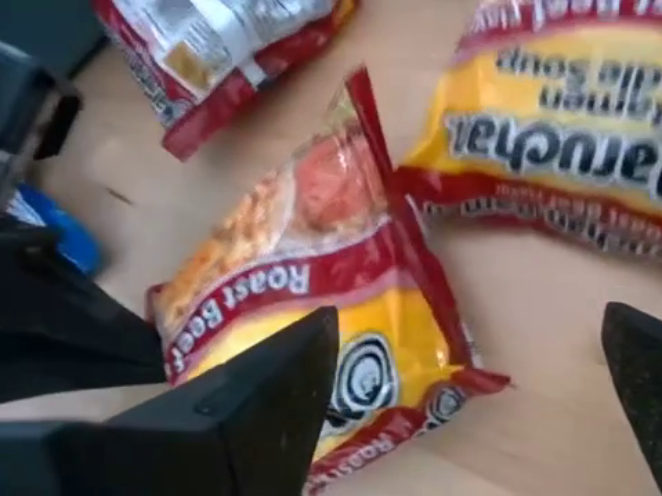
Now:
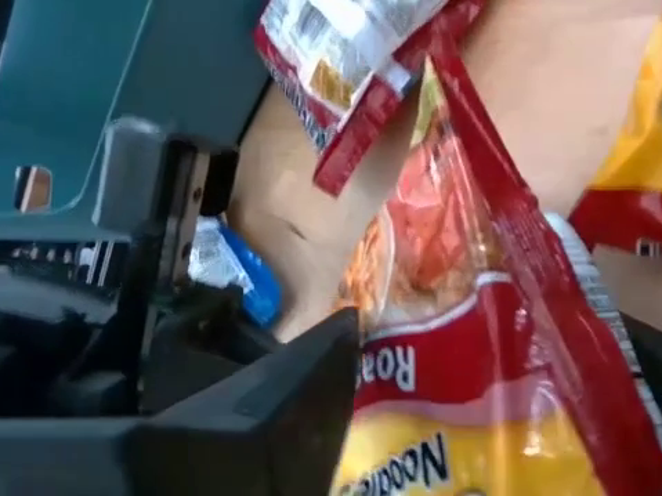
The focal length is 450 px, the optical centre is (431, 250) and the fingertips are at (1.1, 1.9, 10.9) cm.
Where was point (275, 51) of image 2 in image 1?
[121, 20]
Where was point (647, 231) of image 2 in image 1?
[430, 196]
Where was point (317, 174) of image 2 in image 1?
[164, 140]
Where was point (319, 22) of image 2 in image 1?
[182, 9]
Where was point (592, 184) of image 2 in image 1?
[401, 165]
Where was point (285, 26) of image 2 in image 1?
[137, 2]
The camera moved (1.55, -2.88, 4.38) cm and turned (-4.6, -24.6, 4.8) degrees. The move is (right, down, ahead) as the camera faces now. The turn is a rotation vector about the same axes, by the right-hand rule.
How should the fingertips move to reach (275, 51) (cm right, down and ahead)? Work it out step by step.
Same point in image 1: (121, 20)
Lens distortion: small
Without the rotation = (121, 20) rotated by (4.6, 24.6, -4.8) degrees = (330, 34)
Parallax in x = 330 - 275 = 55 px
Pixels from centre = 330 - 431 = -101 px
Depth = (focal length * move right - pixels from centre * move ahead) / parallax = (450 * 1.55 - (-101) * 4.38) / 55 = (697.5 - (-442.38)) / 55 = 1139.88 / 55 = 20.7 cm
Right of the camera = (x - centre x) * depth / focal length = (275 - 431) * 20.7 / 450 = -7.2 cm
Down from the camera = (y - centre y) * depth / focal length = (51 - 250) * 20.7 / 450 = -9.2 cm
Offset = (right, down, depth) - fingertips = (-7.2, -9.2, 20.7) - (1.1, 1.9, 10.9) = (-8.3, -11.1, 9.8) cm
Between the fingers? no
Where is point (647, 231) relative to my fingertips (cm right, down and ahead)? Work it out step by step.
Same point in image 1: (430, 196)
Lens distortion: small
Without the rotation = (430, 196) rotated by (4.6, 24.6, -4.8) degrees = (630, 143)
Parallax in y = 143 - 231 = -88 px
Pixels from centre = 143 - 250 = -107 px
Depth = (focal length * move down - pixels from centre * move ahead) / parallax = (450 * (-2.88) - (-107) * 4.38) / (-88) = (-1296 - (-468.66)) / (-88) = -827.34 / (-88) = 9.4 cm
Right of the camera = (x - centre x) * depth / focal length = (647 - 431) * 9.4 / 450 = 4.5 cm
Down from the camera = (y - centre y) * depth / focal length = (231 - 250) * 9.4 / 450 = -0.4 cm
Offset = (right, down, depth) - fingertips = (4.5, -0.4, 9.4) - (1.1, 1.9, 10.9) = (3.4, -2.3, -1.5) cm
Between the fingers? no
